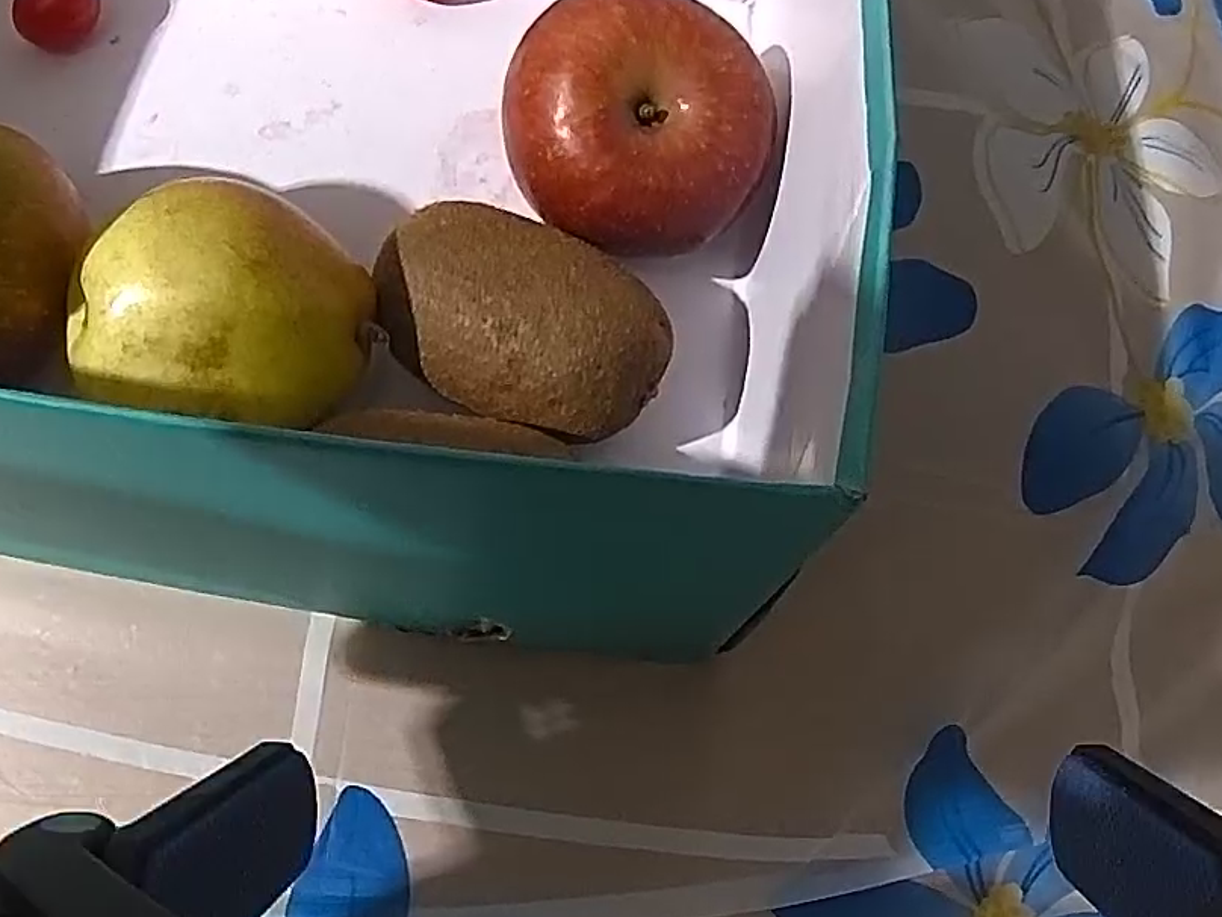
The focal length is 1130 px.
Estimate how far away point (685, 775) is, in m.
0.24
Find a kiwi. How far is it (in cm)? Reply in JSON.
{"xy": [530, 315], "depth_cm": 23.5}
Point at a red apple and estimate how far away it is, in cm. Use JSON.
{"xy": [643, 118], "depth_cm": 24.6}
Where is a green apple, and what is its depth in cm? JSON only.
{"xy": [212, 307], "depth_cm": 20.4}
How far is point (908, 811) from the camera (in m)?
0.25
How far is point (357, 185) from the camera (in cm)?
28.0
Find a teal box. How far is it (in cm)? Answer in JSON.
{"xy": [212, 512], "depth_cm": 17.8}
